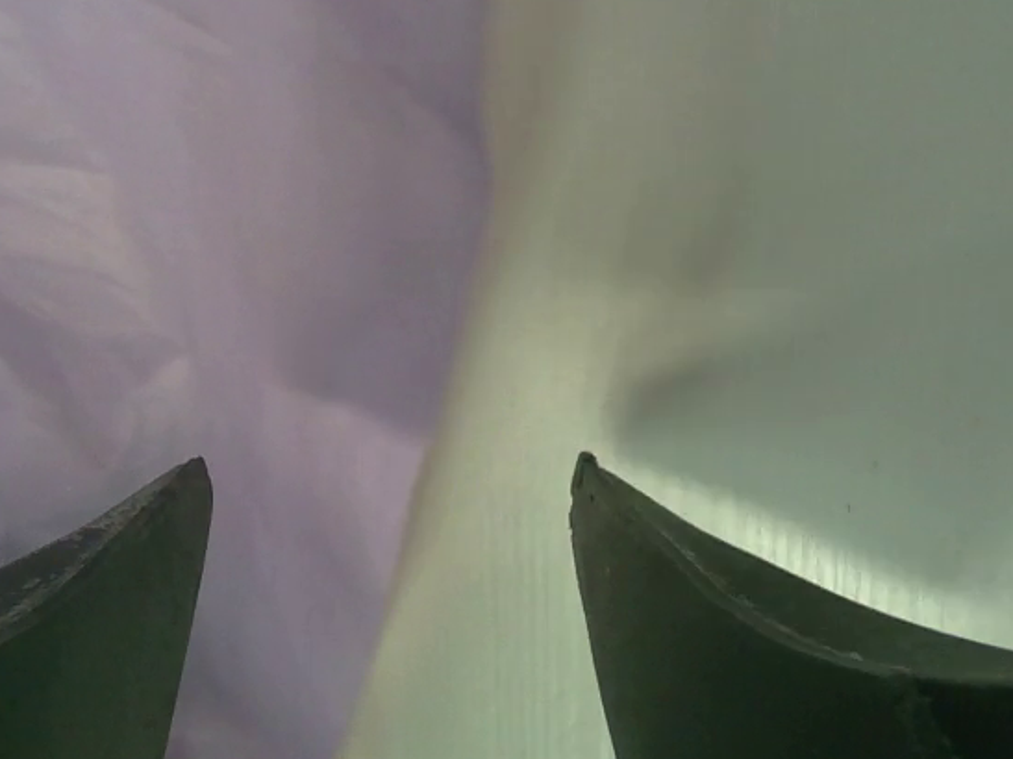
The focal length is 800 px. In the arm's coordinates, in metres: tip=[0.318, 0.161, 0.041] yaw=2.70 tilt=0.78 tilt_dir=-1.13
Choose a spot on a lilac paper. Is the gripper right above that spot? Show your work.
Lilac paper: at (121, 145)
Going straight down, the gripper lands at: (479, 417)
Error right in the picture ~ -0.113 m
Error up in the picture ~ 0.049 m
Picture right, in the arm's axes = (cos(yaw), sin(yaw)) = (cos(2.70), sin(2.70)) = (-0.904, 0.427)
Picture up, in the arm's axes = (-sin(yaw), cos(yaw)) = (-0.427, -0.904)
Move = error right * picture right + error up * picture up = -0.113 * (-0.904, 0.427) + 0.049 * (-0.427, -0.904) = (0.081, -0.093) m
Target = tip + move = (0.318, 0.161) + (0.081, -0.093) = (0.399, 0.068) m
Distance to move = sqrt(0.081**2 + (-0.093)**2) = 0.123 m
Lined up (within 0.02 m)? 0.123 >= 0.02, so no
